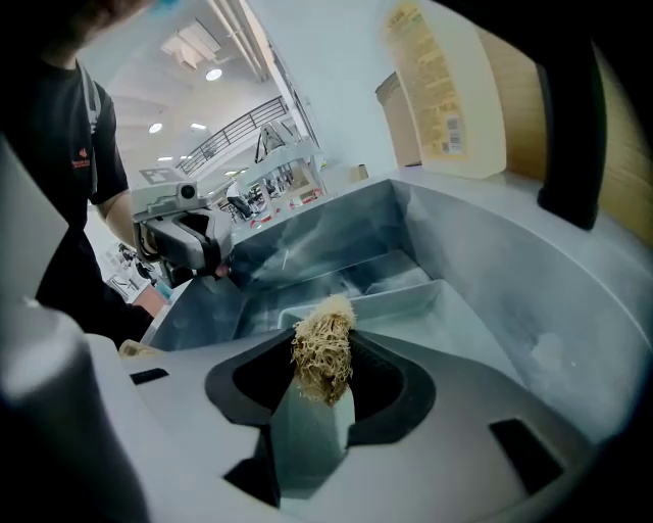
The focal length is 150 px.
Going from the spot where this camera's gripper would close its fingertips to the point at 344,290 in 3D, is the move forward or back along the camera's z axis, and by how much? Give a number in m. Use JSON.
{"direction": "forward", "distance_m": 0.143}

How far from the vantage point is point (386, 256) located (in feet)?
0.91

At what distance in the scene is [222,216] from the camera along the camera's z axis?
156 millimetres

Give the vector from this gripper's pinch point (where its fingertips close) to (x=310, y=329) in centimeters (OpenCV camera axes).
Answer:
(-0.2, -0.8, -1.7)

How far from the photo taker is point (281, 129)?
1.20 meters

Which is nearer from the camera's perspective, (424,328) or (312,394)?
(312,394)

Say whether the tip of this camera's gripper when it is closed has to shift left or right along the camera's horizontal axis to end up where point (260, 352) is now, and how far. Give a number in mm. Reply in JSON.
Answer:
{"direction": "left", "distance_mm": 23}

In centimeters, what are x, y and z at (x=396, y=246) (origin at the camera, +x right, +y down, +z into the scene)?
(13.7, -2.0, 27.9)

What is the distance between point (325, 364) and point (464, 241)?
0.15 m

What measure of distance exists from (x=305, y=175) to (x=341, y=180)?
0.32 meters

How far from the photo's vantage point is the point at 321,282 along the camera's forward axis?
0.28m

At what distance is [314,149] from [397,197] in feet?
3.32

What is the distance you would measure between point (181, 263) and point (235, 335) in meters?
0.19

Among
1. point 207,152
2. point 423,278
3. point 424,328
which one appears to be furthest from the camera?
point 207,152

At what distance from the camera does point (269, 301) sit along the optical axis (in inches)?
11.17

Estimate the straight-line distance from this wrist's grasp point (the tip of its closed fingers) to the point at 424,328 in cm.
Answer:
13.8

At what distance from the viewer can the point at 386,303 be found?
6.50 inches

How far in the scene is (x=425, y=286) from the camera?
161 mm

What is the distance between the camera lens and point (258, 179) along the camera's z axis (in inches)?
41.08

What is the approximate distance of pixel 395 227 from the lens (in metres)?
0.26

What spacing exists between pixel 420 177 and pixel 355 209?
105mm

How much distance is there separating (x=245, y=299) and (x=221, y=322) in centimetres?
8.1

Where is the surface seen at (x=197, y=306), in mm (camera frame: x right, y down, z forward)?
(-193, 76, 188)

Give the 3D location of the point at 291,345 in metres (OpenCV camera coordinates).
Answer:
(-0.020, 0.054, 0.085)

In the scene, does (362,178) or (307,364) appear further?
(362,178)

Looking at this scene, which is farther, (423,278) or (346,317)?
(423,278)

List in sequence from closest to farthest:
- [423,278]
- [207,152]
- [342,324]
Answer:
[342,324] → [423,278] → [207,152]
